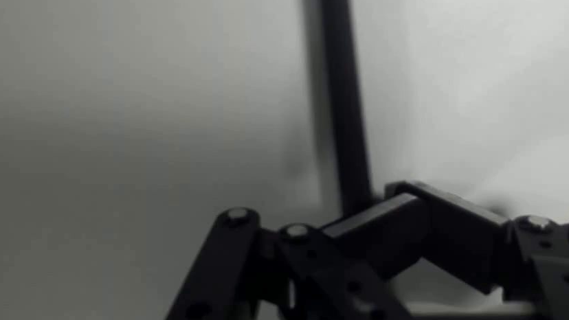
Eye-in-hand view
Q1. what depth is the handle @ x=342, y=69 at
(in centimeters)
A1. 15.5 centimeters

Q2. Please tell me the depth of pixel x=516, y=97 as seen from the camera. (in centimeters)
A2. 16.1 centimeters

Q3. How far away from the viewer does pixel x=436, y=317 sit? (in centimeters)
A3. 9.3 centimeters

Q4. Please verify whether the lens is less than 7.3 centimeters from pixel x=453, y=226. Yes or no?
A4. no

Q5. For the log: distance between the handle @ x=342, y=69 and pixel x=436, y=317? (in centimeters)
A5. 8.5 centimeters

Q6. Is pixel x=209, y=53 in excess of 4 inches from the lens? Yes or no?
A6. yes

